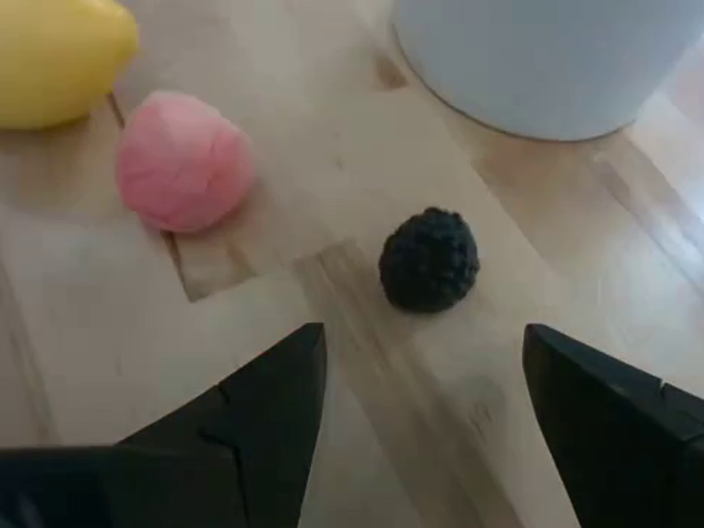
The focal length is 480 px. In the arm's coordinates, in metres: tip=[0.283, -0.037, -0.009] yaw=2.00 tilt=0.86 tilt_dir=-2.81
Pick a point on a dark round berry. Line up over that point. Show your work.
Dark round berry: pixel (429, 260)
Where the gripper would land: (433, 353)
Error right in the picture ≈ -0.004 m
Error up in the picture ≈ 0.016 m
Picture right, in the arm's axes = (cos(yaw), sin(yaw)) = (cos(2.00), sin(2.00)) = (-0.416, 0.909)
Picture up, in the arm's axes = (-sin(yaw), cos(yaw)) = (-0.909, -0.416)
Move = error right × picture right + error up × picture up = -0.004 × (-0.416, 0.909) + 0.016 × (-0.909, -0.416) = (-0.013, -0.010) m
Goal = tip + move = (0.283, -0.037) + (-0.013, -0.010) = (0.270, -0.047) m
Distance to move = √((-0.013)² + (-0.010)²) = 0.016 m
Lined up already (within 0.02 m)? 0.016 < 0.02, so yes
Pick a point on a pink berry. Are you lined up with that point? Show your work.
Pink berry: pixel (184, 162)
Where the gripper would land: (433, 353)
Error right in the picture ≈ -0.059 m
Error up in the picture ≈ 0.034 m
Picture right, in the arm's axes = (cos(yaw), sin(yaw)) = (cos(2.00), sin(2.00)) = (-0.416, 0.909)
Picture up, in the arm's axes = (-sin(yaw), cos(yaw)) = (-0.909, -0.416)
Move = error right × picture right + error up × picture up = -0.059 × (-0.416, 0.909) + 0.034 × (-0.909, -0.416) = (-0.006, -0.068) m
Goal = tip + move = (0.283, -0.037) + (-0.006, -0.068) = (0.277, -0.105) m
Distance to move = √((-0.006)² + (-0.068)²) = 0.068 m
Lined up (within 0.02 m)? 0.068 ≥ 0.02, so no
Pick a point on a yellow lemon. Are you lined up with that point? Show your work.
Yellow lemon: pixel (21, 55)
Where the gripper would land: (433, 353)
Error right in the picture ≈ -0.097 m
Error up in the picture ≈ 0.055 m
Picture right, in the arm's axes = (cos(yaw), sin(yaw)) = (cos(2.00), sin(2.00)) = (-0.416, 0.909)
Picture up, in the arm's axes = (-sin(yaw), cos(yaw)) = (-0.909, -0.416)
Move = error right × picture right + error up × picture up = -0.097 × (-0.416, 0.909) + 0.055 × (-0.909, -0.416) = (-0.010, -0.111) m
Goal = tip + move = (0.283, -0.037) + (-0.010, -0.111) = (0.273, -0.148) m
Distance to move = √((-0.010)² + (-0.111)²) = 0.111 m
Lined up (within 0.02 m)? 0.111 ≥ 0.02, so no
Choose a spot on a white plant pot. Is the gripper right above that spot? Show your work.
White plant pot: pixel (556, 59)
Where the gripper would land: (433, 353)
Error right in the picture ≈ 0.032 m
Error up in the picture ≈ 0.074 m
Picture right, in the arm's axes = (cos(yaw), sin(yaw)) = (cos(2.00), sin(2.00)) = (-0.416, 0.909)
Picture up, in the arm's axes = (-sin(yaw), cos(yaw)) = (-0.909, -0.416)
Move = error right × picture right + error up × picture up = 0.032 × (-0.416, 0.909) + 0.074 × (-0.909, -0.416) = (-0.081, -0.002) m
Goal = tip + move = (0.283, -0.037) + (-0.081, -0.002) = (0.202, -0.039) m
Distance to move = √((-0.081)² + (-0.002)²) = 0.081 m
Lined up (within 0.02 m)? 0.081 ≥ 0.02, so no
